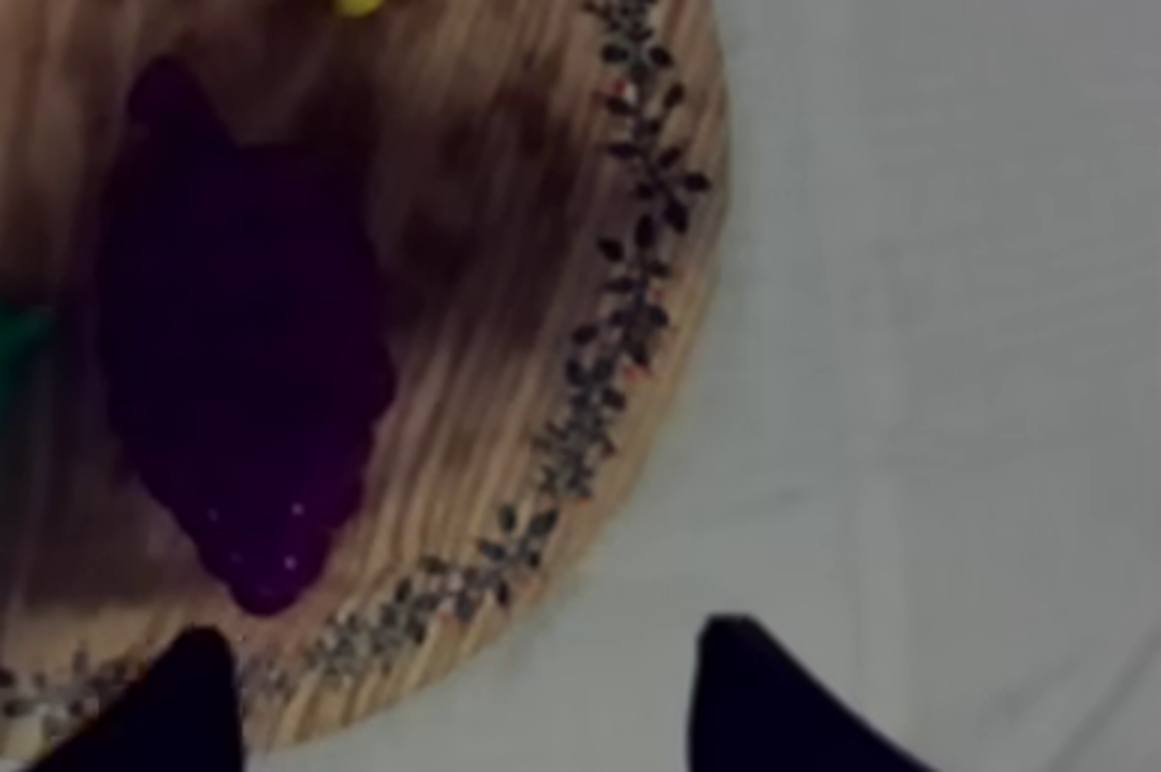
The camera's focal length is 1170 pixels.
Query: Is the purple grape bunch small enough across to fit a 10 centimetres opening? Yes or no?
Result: Yes.
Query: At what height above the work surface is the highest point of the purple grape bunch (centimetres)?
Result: 4.6
